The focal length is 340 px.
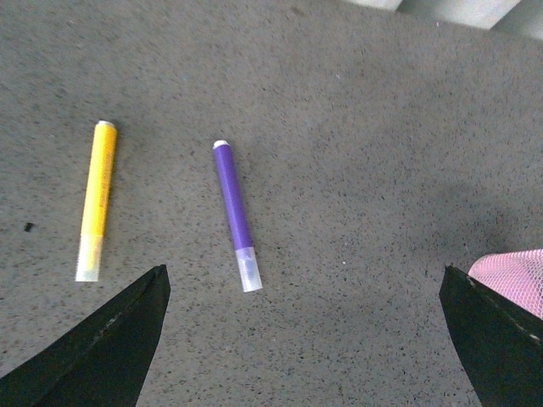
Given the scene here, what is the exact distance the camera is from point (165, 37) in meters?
0.325

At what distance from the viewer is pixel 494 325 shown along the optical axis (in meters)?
0.079

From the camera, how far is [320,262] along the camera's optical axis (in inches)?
11.54

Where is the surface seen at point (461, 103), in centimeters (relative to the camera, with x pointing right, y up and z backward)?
(21.0, 11.7, -37.1)

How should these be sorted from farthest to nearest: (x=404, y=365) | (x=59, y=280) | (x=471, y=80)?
(x=471, y=80)
(x=404, y=365)
(x=59, y=280)

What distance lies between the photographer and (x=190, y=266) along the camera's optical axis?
0.272 meters

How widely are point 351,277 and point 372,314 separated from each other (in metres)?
0.035

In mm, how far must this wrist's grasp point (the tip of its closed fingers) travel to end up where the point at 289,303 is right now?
186

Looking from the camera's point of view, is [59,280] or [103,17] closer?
[59,280]

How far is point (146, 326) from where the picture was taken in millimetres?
85

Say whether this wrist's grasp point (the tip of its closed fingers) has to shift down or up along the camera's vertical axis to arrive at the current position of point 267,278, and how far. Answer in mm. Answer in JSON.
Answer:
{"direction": "down", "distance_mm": 37}

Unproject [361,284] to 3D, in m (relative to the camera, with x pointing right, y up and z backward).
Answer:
(0.078, -0.066, -0.294)

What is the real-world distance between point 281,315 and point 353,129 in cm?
19.1

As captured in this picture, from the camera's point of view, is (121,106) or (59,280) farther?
(121,106)

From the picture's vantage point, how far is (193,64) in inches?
12.69

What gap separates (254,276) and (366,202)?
4.98 inches

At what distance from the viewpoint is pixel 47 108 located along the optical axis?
0.935 feet

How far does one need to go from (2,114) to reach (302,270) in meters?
0.280

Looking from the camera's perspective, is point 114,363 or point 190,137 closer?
point 114,363

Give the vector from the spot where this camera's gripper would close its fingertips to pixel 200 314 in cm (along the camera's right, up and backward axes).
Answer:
(-6.4, -6.1, -16.2)

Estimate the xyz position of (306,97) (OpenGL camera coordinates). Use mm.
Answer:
(35, 110, -335)

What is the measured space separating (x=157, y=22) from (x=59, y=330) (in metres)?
0.286

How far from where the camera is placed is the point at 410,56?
1.232ft

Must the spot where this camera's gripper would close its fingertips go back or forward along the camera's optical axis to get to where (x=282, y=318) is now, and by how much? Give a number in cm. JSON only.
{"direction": "forward", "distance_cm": 17.2}

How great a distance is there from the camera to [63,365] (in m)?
0.061

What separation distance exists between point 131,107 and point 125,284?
15.4 cm

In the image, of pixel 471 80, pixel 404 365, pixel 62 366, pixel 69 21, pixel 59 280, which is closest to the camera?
pixel 62 366
